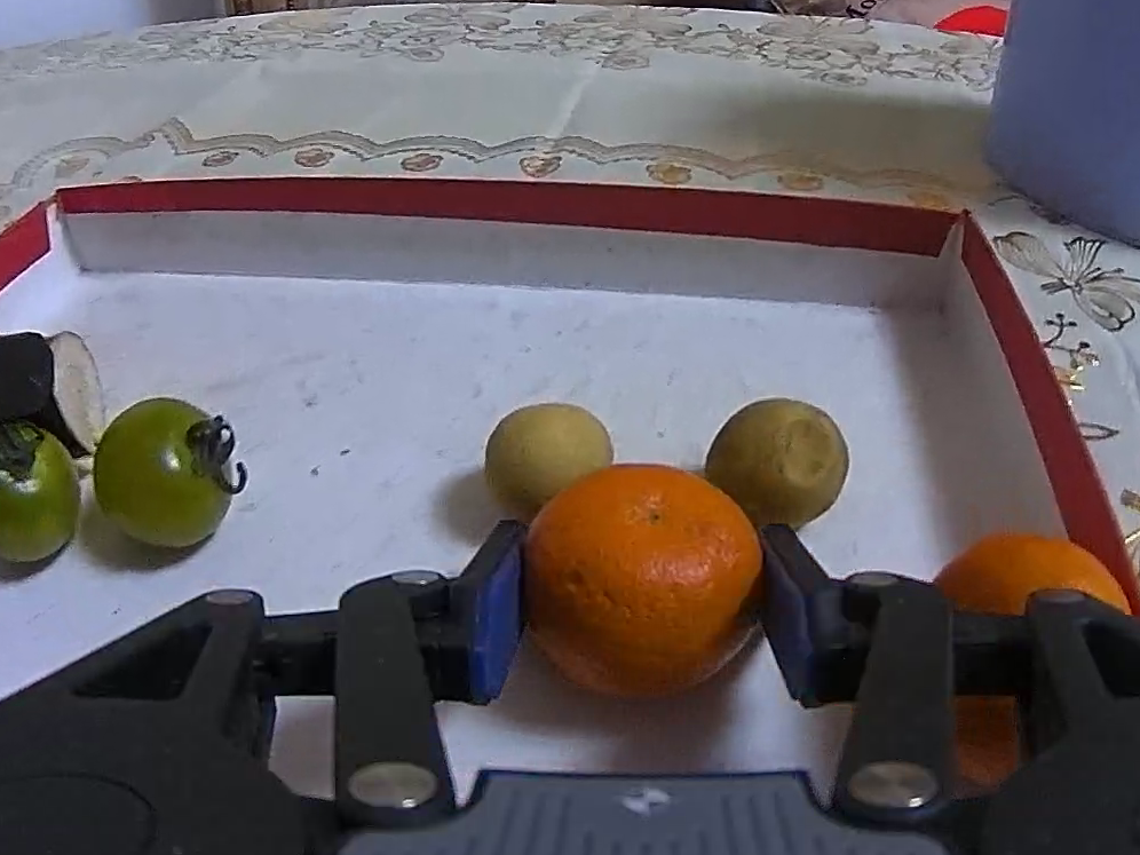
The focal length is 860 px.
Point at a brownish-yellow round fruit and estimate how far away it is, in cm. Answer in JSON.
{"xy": [778, 457], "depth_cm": 17.4}
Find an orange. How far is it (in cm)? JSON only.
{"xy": [644, 565], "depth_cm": 11.9}
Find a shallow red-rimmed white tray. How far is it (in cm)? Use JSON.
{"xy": [365, 327], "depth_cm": 24.8}
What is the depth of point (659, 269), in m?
0.258
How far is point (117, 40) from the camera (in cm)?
57.6
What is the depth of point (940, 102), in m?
0.429
